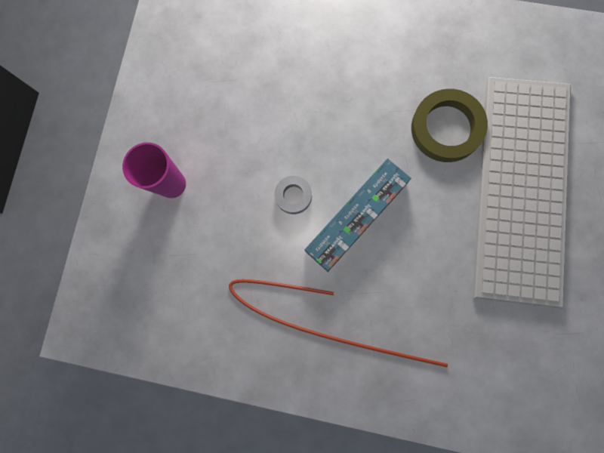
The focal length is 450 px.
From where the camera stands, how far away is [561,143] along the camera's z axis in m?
0.70

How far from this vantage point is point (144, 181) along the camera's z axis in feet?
2.26

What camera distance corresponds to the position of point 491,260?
68.0cm

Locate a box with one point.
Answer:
(357, 214)

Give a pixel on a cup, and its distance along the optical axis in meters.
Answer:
[151,169], 0.705 meters

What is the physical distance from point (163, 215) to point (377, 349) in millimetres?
402

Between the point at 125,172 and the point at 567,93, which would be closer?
the point at 125,172

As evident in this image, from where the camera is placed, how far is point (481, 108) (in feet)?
2.33

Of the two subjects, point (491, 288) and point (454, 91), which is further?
point (454, 91)

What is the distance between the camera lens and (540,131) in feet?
2.33

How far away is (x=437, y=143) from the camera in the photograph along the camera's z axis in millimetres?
705

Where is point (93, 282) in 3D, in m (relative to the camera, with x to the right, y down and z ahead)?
(-0.337, 0.091, 0.724)

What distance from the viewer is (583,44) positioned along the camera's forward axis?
74.3cm

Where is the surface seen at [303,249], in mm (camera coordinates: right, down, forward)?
(2, 37, 715)

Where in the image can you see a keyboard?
(523, 193)

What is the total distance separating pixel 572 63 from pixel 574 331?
0.43 meters

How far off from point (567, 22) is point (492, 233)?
1.278ft

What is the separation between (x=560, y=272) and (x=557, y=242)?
4.6 cm

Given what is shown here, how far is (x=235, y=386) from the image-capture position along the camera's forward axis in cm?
68.8
